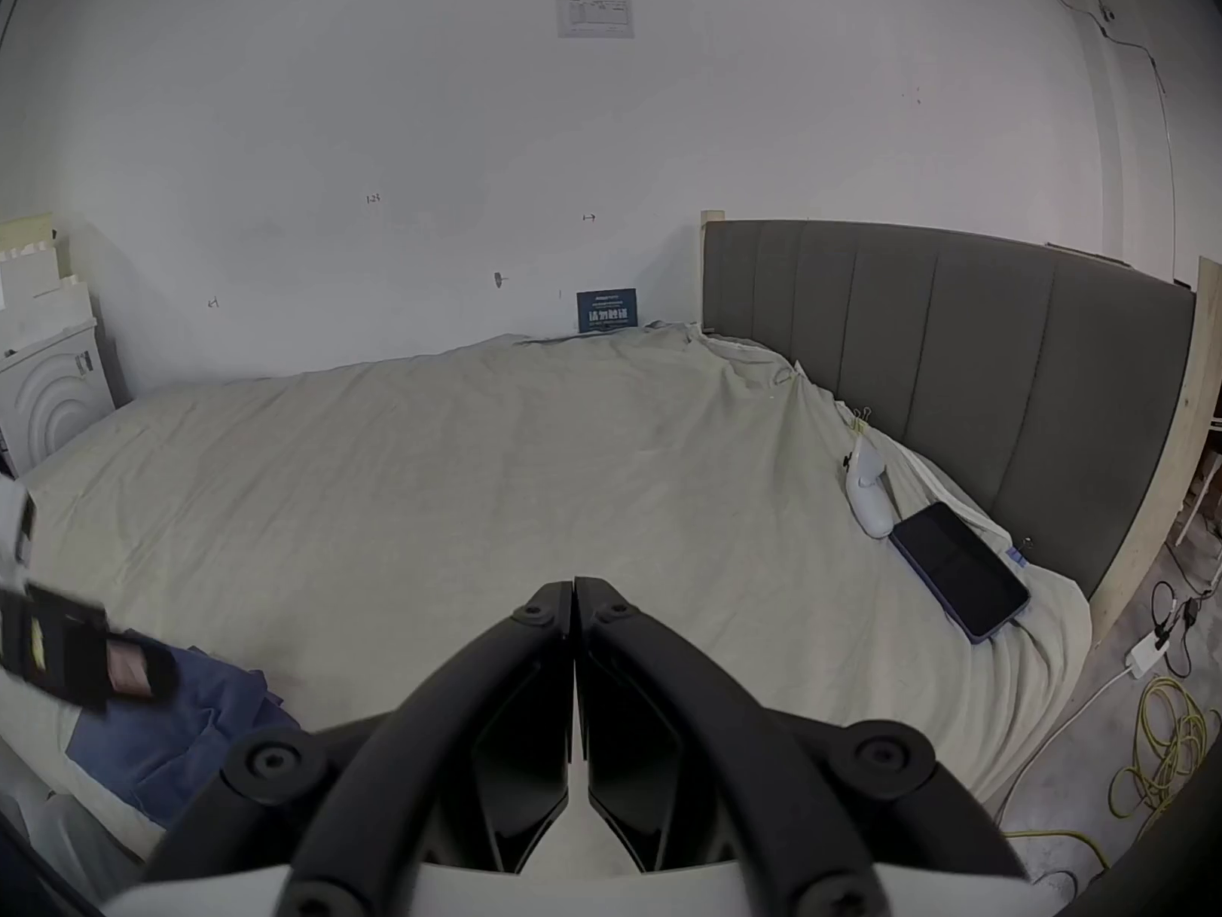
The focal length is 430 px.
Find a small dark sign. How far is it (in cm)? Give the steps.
Location: (598, 310)
Opposite edges: (578, 312), (637, 308)
Span in pixels = √((637 - 578)² + (312 - 308)²) = 59 px
True span ≈ 17.7 cm
Depth = focal length · true span / span in pixels = 430 · 17.7 / 59 = 129.0 cm
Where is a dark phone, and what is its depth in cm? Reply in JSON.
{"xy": [935, 527], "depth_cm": 32.9}
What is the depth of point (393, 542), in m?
0.420
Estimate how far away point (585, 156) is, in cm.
107.8
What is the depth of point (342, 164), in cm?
97.9
